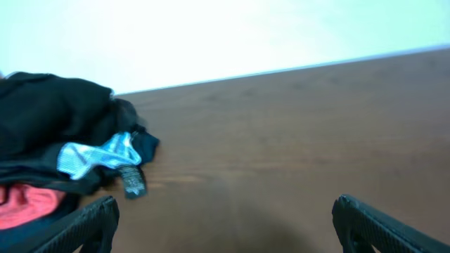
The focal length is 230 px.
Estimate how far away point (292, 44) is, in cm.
58.1
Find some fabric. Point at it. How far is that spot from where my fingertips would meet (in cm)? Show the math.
Where the fingertips would meet: at (224, 207), depth: about 9.5 cm
Fabric: at (80, 157), depth: about 29.6 cm
Ahead = object depth - fingertip depth = 29.6 - 9.5 = 20.1 cm
Right of the fingertips: about -19.0 cm
Down from the fingertips: about 0.6 cm
Straight-line distance = sqrt(ahead^2 + right^2 + down^2) = sqrt(20.1^2 + (-19.0)^2 + 0.6^2) = 27.7 cm
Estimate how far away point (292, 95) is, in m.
0.500
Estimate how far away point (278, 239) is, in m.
0.248
